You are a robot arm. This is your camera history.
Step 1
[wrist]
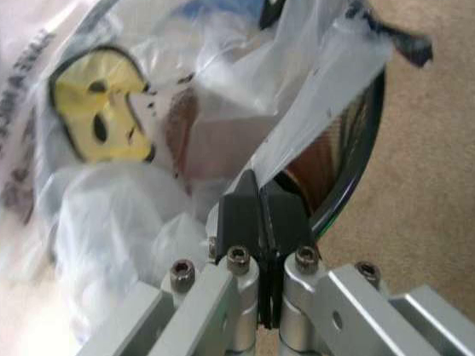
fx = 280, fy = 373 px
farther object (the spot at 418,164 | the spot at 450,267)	the spot at 418,164
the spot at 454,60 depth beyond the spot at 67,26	0.093 m
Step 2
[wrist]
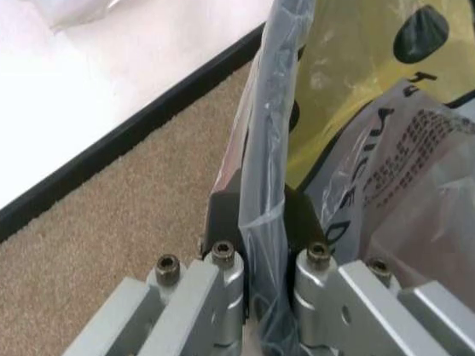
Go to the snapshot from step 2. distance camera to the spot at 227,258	0.092 m
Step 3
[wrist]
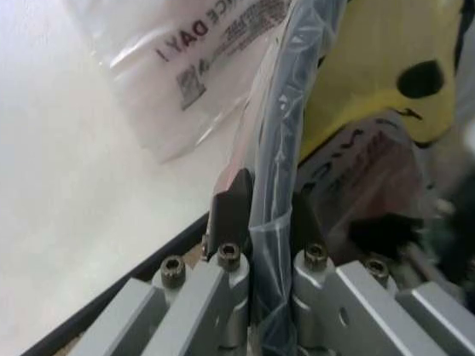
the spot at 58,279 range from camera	0.453 m
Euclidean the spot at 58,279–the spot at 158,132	0.281 m
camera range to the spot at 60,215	0.388 m
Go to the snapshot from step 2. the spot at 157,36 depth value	0.377 m
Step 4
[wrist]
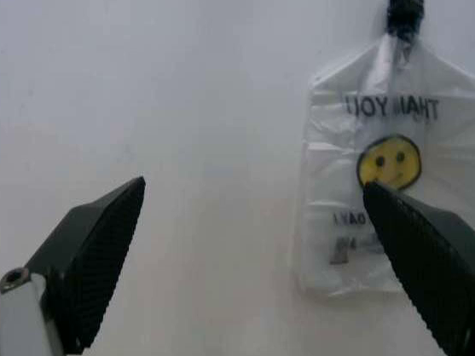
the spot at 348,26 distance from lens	0.467 m
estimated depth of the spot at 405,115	0.495 m
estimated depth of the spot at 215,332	0.552 m
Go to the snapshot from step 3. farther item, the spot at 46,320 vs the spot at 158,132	the spot at 46,320
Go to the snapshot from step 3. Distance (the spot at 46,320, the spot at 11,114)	0.343 m
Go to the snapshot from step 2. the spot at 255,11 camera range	0.464 m
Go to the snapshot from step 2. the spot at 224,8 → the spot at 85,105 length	0.226 m
